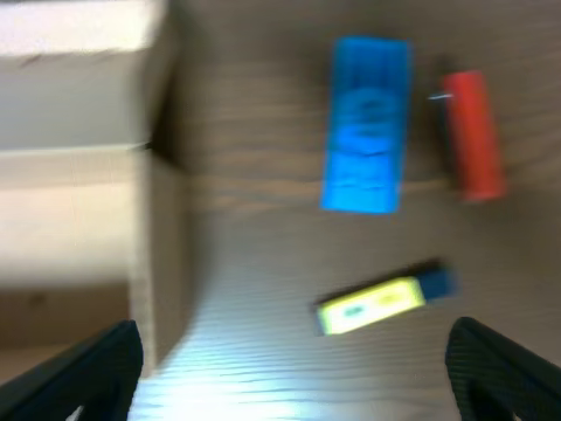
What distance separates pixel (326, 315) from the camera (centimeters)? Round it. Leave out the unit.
30
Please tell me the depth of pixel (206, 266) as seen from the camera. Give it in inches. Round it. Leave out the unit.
12
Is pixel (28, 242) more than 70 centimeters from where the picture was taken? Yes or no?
no
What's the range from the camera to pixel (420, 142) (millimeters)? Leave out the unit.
325
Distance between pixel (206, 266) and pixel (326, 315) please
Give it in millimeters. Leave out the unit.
106
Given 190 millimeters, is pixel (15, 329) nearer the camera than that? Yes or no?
no
